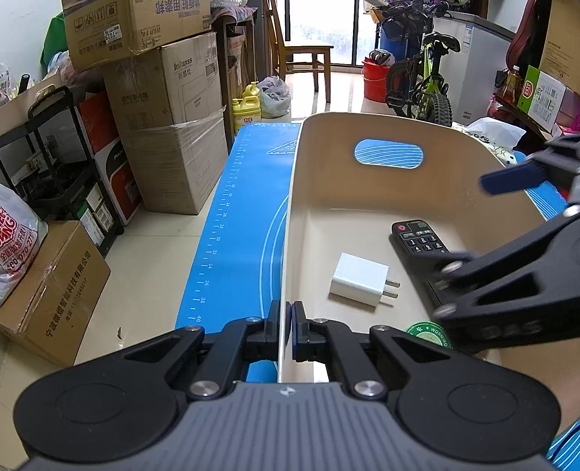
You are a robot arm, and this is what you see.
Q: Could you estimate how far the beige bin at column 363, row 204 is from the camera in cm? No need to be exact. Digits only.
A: 33
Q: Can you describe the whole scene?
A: A beige bin holding a few small items, including a remote control and a white plug-in device, sits on a blue surface with a dark gripper in front of it. Around it is a cluttered room with stacked cardboard boxes and a black rack on the left. A bike, a red bucket and a wooden chair are in the background.
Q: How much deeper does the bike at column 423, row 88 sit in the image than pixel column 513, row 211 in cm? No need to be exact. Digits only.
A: 66
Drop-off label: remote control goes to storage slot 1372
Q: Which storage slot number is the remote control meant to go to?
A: Slot 1372
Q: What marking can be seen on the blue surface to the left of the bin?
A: Thin, light curved lines
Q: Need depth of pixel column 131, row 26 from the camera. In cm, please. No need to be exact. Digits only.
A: 46
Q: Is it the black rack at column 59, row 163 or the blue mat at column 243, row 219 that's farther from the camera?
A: black rack
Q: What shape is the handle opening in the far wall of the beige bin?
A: A rounded oblong
